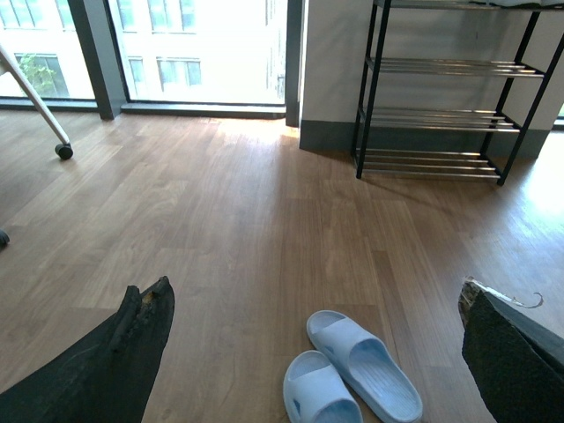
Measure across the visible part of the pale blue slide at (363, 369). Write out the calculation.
Real size: about 9.0 cm
Opposite edges: (348, 383), (385, 349)
Size in the image = sqrt((385 - 348)^2 + (383 - 349)^2) = 50 px
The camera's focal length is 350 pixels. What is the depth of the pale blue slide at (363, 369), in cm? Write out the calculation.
Depth = focal length * real size / size in the image = 350 * 9.0 / 50 = 63.0 cm
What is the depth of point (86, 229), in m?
0.965
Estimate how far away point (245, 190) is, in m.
1.156
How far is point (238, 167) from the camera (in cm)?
128.9
